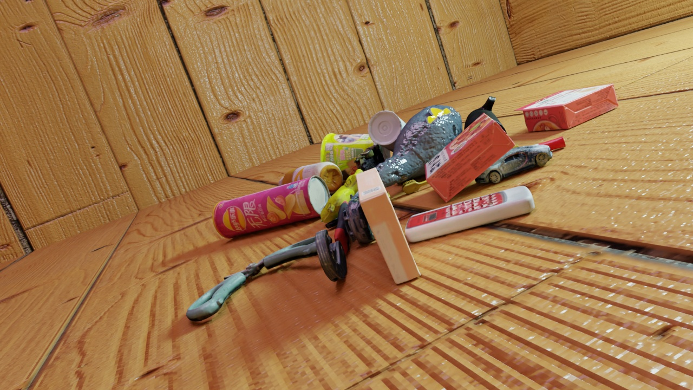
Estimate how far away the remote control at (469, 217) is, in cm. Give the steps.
Edges: (404, 230), (532, 197)
Physical size across the view ≈ 14.2 cm
Size in pixels = √((532 − 404)² + (230 − 197)²) = 132 px
Focal length ≈ 500 px
Depth = focal length × physical size ÷ size in pixels = 500 × 14.2 ÷ 132 = 53.8 cm
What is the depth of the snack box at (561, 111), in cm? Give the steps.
Edges: (526, 125), (614, 90)
Physical size across the view ≈ 16.9 cm
Size in pixels = √((614 − 526)² + (125 − 90)²) = 95 px
Depth = focal length × physical size ÷ size in pixels = 500 × 16.9 ÷ 95 = 88.9 cm
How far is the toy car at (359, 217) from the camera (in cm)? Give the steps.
Edges: (352, 195), (369, 243)
Physical size across the view ≈ 6.4 cm
Size in pixels = √((369 − 352)² + (243 − 195)²) = 51 px
Depth = focal length × physical size ÷ size in pixels = 500 × 6.4 ÷ 51 = 62.7 cm
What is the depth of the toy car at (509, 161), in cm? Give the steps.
Edges: (475, 180), (552, 151)
Physical size across the view ≈ 11.0 cm
Size in pixels = √((552 − 475)² + (180 − 151)²) = 82 px
Depth = focal length × physical size ÷ size in pixels = 500 × 11.0 ÷ 82 = 67.1 cm
